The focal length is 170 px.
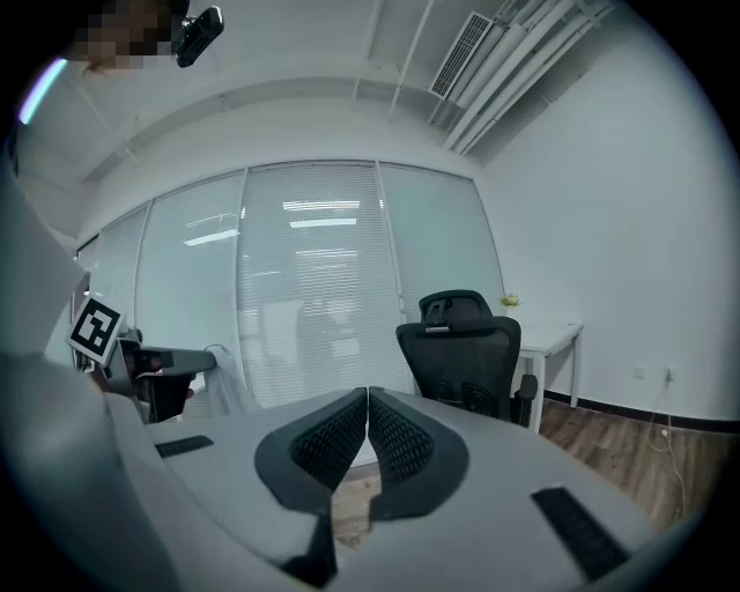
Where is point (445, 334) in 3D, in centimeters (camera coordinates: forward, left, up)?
(62.1, -28.0, -13.5)

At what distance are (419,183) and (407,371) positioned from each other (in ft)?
5.193

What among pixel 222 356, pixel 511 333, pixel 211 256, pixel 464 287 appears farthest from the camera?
pixel 464 287

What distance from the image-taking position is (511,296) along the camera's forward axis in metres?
1.190

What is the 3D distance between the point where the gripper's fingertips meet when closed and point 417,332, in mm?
651

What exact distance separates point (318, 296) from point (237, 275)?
0.572 metres

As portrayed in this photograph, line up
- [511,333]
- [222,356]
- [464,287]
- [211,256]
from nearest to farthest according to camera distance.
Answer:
1. [222,356]
2. [511,333]
3. [211,256]
4. [464,287]

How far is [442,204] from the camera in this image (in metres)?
1.408

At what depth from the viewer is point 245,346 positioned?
3.129 ft

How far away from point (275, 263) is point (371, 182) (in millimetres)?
991

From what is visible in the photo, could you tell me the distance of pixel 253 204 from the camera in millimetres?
1065

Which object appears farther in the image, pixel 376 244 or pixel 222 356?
pixel 376 244

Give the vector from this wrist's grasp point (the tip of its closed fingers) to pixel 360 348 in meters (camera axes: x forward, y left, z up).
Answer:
(1.002, 0.064, -0.270)

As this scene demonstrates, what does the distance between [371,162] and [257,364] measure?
71.03 inches

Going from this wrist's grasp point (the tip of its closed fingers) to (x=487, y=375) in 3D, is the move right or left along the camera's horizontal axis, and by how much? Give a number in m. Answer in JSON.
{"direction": "right", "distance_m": 0.434}

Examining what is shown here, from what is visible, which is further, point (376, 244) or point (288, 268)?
point (376, 244)

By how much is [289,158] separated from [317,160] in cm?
23.1

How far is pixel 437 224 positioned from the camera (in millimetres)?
1359

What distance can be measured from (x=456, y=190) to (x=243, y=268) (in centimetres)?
196.9

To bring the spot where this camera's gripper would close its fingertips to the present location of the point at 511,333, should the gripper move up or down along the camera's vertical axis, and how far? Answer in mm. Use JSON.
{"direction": "down", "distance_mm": 55}

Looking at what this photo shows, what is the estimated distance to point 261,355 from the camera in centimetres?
97.0

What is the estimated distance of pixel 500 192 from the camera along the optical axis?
144.7 centimetres

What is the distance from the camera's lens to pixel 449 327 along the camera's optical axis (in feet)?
1.868

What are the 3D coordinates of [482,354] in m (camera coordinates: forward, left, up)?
(0.544, -0.395, -0.197)

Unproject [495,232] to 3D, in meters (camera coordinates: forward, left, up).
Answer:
(1.492, -1.257, 0.667)

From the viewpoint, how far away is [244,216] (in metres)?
1.040

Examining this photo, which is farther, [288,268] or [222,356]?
[288,268]
